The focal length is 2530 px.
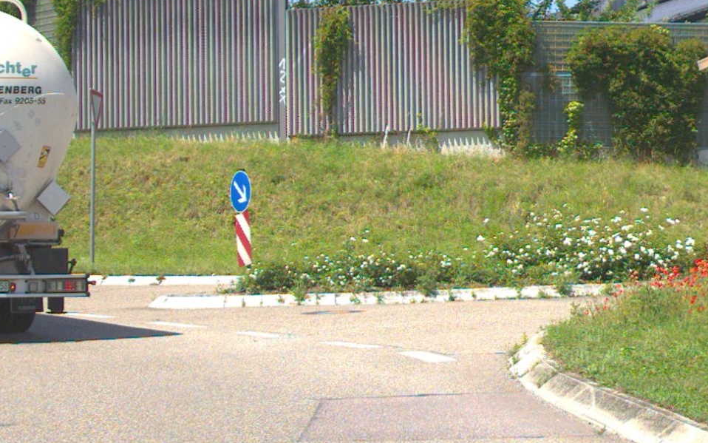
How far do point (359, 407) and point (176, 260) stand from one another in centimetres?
2913

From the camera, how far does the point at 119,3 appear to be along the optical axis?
181 ft

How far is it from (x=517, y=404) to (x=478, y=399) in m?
0.43

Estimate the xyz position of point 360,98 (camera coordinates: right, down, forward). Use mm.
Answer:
(132, -2561, 53308)

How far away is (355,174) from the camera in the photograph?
5089cm

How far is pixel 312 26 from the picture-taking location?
5373 centimetres

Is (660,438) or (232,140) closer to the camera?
(660,438)

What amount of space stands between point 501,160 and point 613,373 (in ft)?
110

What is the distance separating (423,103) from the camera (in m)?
52.7

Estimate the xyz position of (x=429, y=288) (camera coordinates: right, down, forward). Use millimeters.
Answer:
(1060, 922, 35289)

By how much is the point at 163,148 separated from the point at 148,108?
2.01m

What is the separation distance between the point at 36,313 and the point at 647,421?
15427mm

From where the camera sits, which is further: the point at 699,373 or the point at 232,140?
the point at 232,140

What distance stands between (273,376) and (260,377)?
0.14 meters

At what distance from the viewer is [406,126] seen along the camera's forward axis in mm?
52914

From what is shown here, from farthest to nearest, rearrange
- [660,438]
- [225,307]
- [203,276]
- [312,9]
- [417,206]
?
[312,9]
[417,206]
[203,276]
[225,307]
[660,438]

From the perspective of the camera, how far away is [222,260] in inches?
1730

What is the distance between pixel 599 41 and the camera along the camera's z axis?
171 ft

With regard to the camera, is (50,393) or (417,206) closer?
(50,393)

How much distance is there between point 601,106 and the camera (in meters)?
52.1

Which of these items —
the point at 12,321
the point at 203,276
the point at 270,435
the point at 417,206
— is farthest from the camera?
the point at 417,206

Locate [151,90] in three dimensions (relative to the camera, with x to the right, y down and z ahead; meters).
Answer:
(-4.36, -2.80, 54.99)

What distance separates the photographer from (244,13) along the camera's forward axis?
54318 millimetres
